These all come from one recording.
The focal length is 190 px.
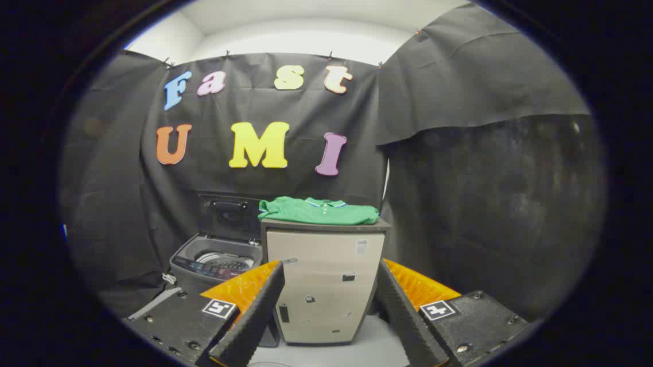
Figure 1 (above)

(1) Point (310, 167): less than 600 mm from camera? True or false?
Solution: false
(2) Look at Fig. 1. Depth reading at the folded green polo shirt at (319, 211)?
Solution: ~586 mm
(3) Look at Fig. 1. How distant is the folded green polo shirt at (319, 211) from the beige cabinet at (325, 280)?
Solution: ~267 mm
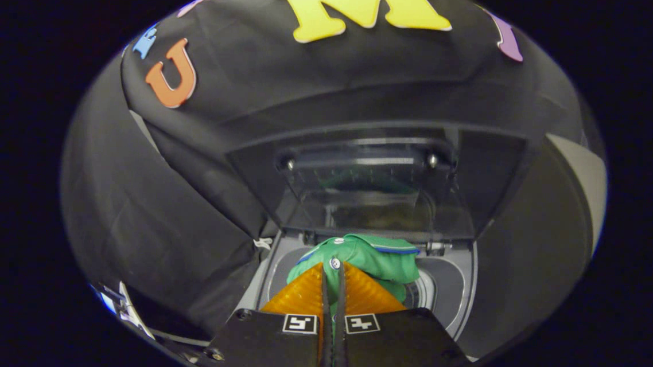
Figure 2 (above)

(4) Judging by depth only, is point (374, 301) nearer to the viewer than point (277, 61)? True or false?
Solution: true
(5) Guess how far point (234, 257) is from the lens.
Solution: ~944 mm
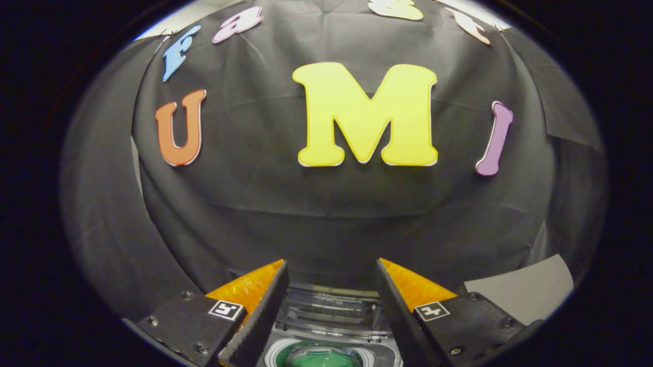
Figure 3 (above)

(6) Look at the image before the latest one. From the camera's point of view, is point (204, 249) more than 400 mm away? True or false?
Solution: true
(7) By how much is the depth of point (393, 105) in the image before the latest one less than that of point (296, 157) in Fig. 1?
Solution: 681 mm
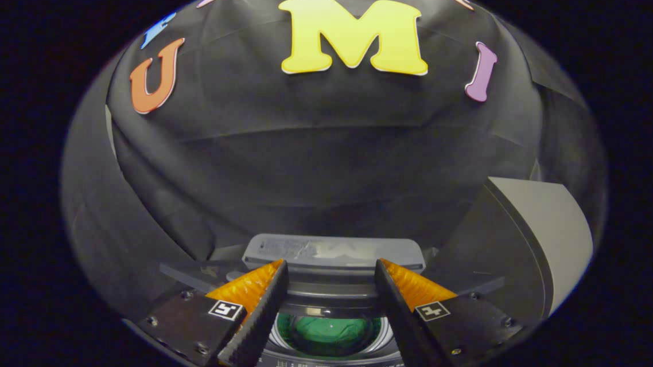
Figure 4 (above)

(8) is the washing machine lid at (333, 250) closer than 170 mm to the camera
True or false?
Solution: false
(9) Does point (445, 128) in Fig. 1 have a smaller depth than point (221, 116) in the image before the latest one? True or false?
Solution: false
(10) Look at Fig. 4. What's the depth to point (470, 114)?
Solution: ~412 mm
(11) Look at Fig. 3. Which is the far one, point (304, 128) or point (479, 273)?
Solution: point (479, 273)
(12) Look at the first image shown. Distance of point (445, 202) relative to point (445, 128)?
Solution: ~356 mm
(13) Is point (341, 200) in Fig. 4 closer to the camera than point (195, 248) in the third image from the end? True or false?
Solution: true
